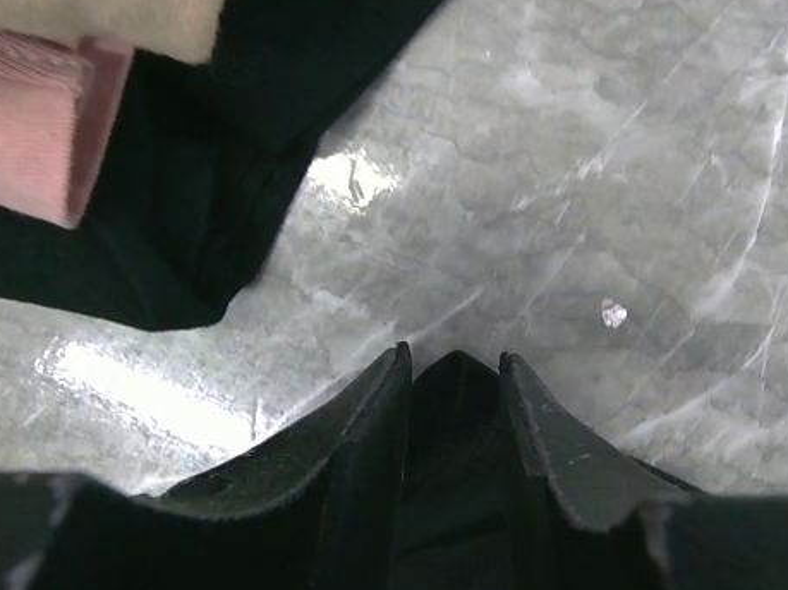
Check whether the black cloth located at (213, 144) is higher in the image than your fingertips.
yes
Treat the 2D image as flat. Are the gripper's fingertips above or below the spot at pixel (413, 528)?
above
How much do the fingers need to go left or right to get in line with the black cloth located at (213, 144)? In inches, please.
left 1.9 inches
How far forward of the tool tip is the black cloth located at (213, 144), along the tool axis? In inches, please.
around 1.0 inches
